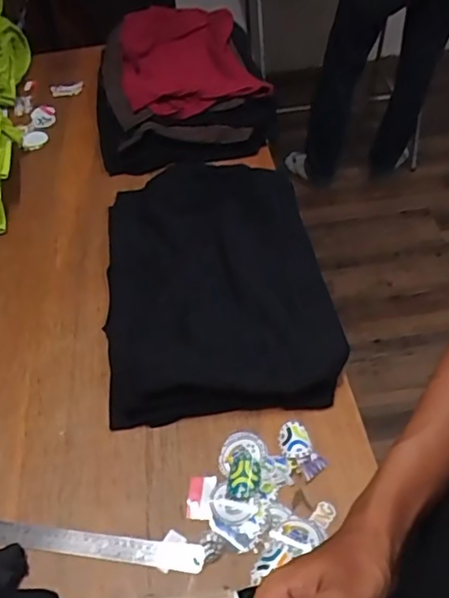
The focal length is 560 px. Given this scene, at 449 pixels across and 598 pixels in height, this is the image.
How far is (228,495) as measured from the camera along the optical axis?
0.726 meters

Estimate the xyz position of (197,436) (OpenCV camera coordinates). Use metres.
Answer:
(-0.038, 0.191, 0.786)

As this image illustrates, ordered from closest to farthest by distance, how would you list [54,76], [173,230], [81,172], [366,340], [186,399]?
[186,399] < [173,230] < [81,172] < [54,76] < [366,340]

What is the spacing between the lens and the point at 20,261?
40.29 inches

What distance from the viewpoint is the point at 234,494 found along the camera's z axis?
725 millimetres

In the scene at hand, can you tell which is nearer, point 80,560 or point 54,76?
point 80,560

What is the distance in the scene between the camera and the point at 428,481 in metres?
0.412

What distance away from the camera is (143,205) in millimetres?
1056

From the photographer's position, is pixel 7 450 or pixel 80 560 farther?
pixel 7 450

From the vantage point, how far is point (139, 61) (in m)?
1.398

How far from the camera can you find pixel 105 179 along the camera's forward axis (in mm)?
1177

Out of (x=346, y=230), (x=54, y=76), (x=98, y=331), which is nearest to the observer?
(x=98, y=331)

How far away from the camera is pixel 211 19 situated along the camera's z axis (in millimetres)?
1473

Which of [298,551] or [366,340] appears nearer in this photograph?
[298,551]

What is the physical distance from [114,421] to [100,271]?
32.8 cm

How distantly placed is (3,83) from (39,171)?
0.304 m

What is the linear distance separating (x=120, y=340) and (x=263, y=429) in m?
0.257

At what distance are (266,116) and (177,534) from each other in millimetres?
853

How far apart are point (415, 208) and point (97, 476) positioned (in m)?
1.918

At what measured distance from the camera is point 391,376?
5.697 feet

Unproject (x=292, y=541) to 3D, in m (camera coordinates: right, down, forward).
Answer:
(0.082, 0.292, 0.679)

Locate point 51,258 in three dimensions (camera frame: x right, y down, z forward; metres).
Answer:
(-0.318, -0.075, 1.031)

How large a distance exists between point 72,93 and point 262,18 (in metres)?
1.082
